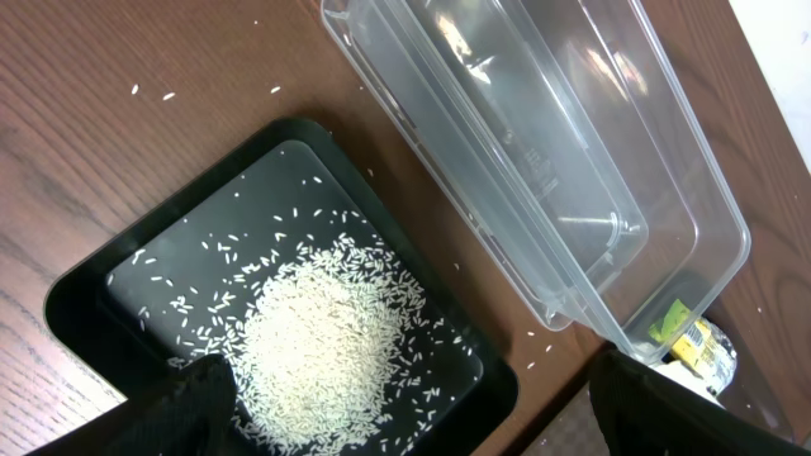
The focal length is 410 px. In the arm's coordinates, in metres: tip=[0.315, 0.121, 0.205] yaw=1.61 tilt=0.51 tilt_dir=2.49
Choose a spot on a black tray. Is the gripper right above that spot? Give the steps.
Black tray: pixel (96, 298)
Spot straight below the gripper: (308, 255)
Offset right in the picture ~ -0.131 m
Offset up in the picture ~ -0.023 m
Picture right, in the arm's axes = (cos(yaw), sin(yaw)) = (cos(1.61), sin(1.61)) = (-0.039, 0.999)
Picture up, in the arm's axes = (-sin(yaw), cos(yaw)) = (-0.999, -0.039)
Move = offset right * picture right + offset up * picture up = -0.131 * (-0.039, 0.999) + (-0.023) * (-0.999, -0.039) = (0.028, -0.130) m
Target = tip + move = (0.315, 0.121) + (0.028, -0.130) = (0.343, -0.009) m
Length of the move = sqrt(0.028**2 + (-0.130)**2) = 0.133 m
Lined up (within 0.02 m)? 0.133 >= 0.02, so no
